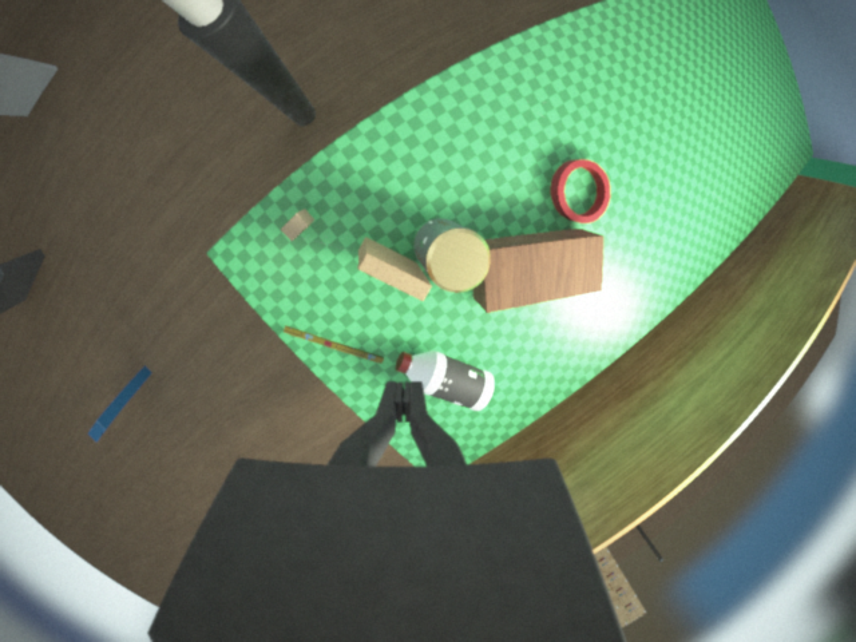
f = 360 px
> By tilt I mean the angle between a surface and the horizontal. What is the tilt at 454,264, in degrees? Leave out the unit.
0
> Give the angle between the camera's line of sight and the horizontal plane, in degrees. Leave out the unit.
65
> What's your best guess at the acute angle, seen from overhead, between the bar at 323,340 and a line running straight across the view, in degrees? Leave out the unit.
24
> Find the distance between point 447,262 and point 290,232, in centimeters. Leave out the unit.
18.5
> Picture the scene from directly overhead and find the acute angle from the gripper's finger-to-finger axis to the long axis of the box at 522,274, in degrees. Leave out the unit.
6
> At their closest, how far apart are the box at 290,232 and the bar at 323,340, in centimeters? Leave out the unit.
13.6
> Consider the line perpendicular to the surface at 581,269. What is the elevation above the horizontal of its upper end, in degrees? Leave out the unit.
90
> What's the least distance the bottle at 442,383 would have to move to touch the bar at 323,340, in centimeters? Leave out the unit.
2.2
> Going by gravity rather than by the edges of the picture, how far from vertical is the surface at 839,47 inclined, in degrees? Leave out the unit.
0
